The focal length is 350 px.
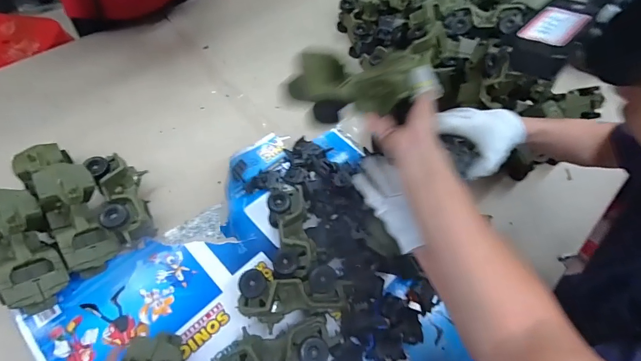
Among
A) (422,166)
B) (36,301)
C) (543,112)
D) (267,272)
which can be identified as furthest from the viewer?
(543,112)

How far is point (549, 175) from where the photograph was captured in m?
0.83

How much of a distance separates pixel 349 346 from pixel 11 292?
0.49 metres

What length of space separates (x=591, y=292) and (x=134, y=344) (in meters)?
0.63

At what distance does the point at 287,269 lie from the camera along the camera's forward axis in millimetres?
580

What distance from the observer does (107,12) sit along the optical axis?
0.84m

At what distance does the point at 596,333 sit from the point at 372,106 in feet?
1.27

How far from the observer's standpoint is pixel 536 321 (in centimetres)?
28.5

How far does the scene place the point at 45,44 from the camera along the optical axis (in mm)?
1206

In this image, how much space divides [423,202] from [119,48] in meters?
0.82

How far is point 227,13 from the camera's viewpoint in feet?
3.32

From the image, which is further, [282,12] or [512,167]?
[282,12]

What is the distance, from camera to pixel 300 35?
3.289 ft

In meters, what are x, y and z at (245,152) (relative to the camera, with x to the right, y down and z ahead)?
(-0.159, -0.058, 0.742)

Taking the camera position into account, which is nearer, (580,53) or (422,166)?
(580,53)

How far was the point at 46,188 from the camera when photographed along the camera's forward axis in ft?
1.76

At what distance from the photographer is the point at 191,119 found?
0.80 meters

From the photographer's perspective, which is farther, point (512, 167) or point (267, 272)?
point (512, 167)

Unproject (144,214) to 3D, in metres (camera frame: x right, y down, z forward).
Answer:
(-0.309, 0.060, 0.618)

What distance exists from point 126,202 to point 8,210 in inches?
6.04

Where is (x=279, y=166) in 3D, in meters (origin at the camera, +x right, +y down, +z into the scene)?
(-0.090, -0.031, 0.762)

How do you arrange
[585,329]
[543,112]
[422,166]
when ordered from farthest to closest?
[543,112] → [585,329] → [422,166]

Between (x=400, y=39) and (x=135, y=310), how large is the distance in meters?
0.81
